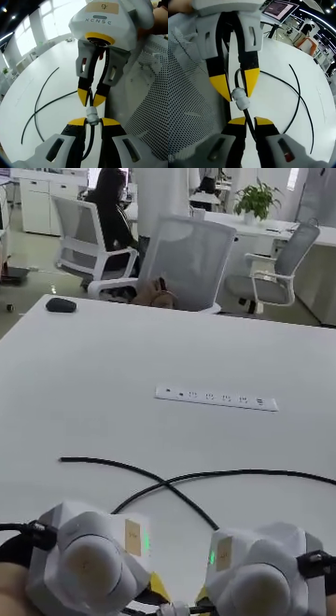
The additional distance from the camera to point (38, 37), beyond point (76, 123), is 76 inches.
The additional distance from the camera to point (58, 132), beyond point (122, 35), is 6 inches.
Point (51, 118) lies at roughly 9 inches from the camera.
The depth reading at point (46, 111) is 10 inches.
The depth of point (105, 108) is 9 inches.
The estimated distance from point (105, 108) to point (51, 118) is 8 inches.
